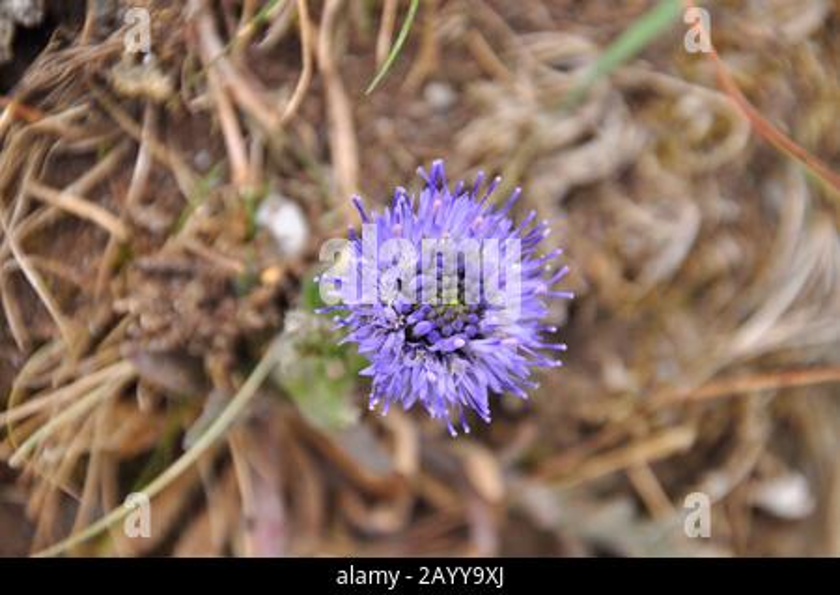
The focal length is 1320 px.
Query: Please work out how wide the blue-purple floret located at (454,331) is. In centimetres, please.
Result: 2.0 cm.
